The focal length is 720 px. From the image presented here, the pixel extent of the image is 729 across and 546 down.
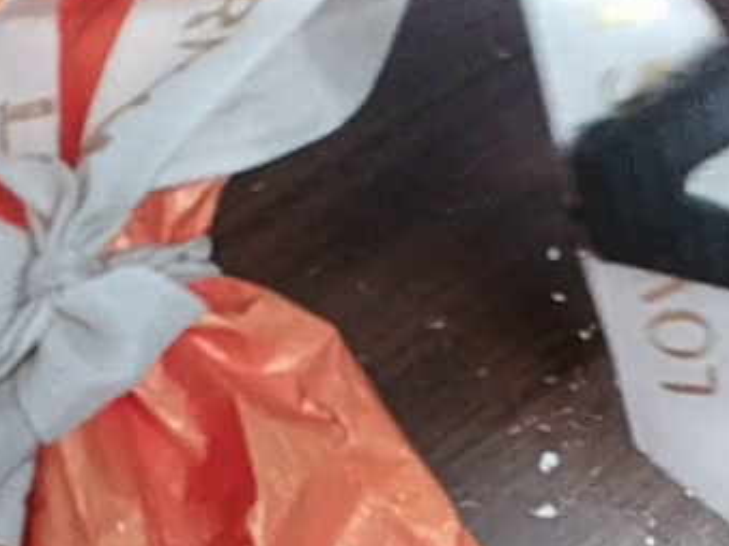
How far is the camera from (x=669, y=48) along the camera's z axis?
8.3 cm

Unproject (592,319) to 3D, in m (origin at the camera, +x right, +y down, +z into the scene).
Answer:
(0.049, 0.009, 0.150)

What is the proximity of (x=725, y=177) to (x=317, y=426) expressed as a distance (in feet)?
0.21

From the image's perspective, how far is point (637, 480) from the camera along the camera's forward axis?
0.14m

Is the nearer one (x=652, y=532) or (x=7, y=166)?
(x=7, y=166)

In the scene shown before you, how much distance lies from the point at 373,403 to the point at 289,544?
2.5cm

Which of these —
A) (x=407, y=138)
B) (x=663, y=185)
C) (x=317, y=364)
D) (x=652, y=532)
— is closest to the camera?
(x=663, y=185)

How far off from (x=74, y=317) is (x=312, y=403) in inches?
1.39

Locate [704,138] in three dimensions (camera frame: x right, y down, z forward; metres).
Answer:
(0.040, -0.017, 0.079)

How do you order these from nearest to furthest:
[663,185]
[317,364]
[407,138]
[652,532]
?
[663,185], [317,364], [652,532], [407,138]

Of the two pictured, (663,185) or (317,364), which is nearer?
(663,185)

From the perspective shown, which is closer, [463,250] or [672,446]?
[672,446]

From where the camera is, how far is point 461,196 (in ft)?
0.51

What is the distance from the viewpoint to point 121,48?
91 mm

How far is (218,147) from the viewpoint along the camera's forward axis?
10.5 centimetres

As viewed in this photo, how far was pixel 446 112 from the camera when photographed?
0.16m

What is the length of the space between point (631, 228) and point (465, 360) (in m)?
0.06

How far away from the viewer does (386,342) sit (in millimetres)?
140

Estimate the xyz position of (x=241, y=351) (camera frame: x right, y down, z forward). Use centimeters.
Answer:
(-1.7, 1.1, 10.1)

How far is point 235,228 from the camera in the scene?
0.14 m

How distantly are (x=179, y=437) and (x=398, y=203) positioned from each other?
7.6cm

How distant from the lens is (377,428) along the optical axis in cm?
10.5

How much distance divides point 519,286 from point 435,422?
0.04 meters
